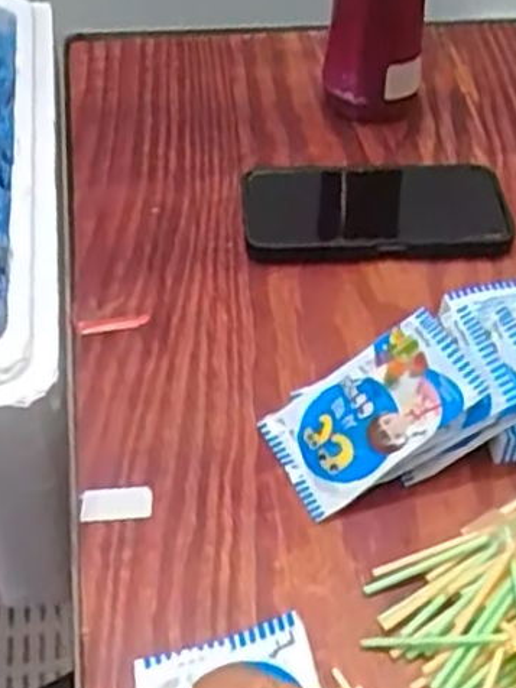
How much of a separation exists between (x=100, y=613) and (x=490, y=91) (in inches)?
19.36

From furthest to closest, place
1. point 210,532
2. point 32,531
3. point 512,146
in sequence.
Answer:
1. point 512,146
2. point 32,531
3. point 210,532

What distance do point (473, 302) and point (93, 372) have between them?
0.210 m

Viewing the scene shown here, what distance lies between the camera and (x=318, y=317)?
0.558 meters

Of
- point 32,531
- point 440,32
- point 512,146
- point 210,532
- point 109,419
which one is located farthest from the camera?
point 440,32

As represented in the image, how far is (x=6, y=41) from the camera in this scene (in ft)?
2.444

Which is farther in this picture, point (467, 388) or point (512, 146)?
point (512, 146)

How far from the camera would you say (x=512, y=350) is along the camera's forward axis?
471mm

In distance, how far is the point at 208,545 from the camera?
447 millimetres

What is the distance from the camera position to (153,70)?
74.1 cm

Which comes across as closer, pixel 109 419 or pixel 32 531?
pixel 109 419

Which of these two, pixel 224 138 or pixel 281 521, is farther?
pixel 224 138

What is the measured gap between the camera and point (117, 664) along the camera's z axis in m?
0.410

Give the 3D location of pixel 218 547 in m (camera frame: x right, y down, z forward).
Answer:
(-0.018, 0.093, 0.447)

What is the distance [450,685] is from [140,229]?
0.335m

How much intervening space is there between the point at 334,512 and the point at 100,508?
112mm

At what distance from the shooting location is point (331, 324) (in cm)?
55.5

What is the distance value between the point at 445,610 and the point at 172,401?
0.176 m

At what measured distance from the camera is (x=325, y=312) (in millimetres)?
560

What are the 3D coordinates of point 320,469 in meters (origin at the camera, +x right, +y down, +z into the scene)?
(0.031, 0.061, 0.470)

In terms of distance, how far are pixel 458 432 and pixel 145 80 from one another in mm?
407

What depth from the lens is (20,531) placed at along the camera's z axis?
566 millimetres

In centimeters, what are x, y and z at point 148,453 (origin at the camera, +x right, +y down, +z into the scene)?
(-5.4, 5.4, 48.7)
